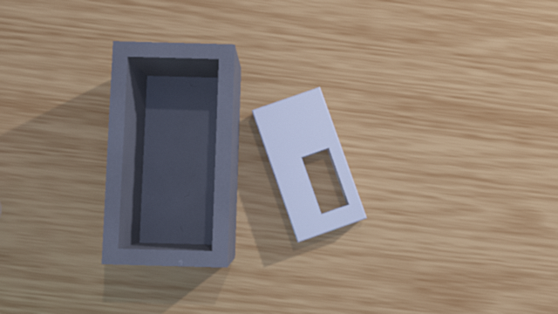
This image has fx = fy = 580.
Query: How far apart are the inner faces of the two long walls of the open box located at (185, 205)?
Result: 0.037m
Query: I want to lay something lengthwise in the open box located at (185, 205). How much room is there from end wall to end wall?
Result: 0.078m
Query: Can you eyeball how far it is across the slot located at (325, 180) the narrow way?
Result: 0.014m
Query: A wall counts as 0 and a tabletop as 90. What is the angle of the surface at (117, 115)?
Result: 90°
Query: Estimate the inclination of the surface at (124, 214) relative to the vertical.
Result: 0°
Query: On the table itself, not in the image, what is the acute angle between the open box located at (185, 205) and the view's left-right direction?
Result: 88°
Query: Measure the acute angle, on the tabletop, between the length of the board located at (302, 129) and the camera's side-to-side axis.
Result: 71°
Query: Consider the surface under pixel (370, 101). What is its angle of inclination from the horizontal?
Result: 0°
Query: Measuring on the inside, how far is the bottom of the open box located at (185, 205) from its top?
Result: 0.036m
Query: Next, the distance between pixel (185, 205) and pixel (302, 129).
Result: 0.064m
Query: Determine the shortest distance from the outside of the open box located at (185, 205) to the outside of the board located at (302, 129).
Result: 0.006m
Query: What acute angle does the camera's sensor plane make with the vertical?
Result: 85°
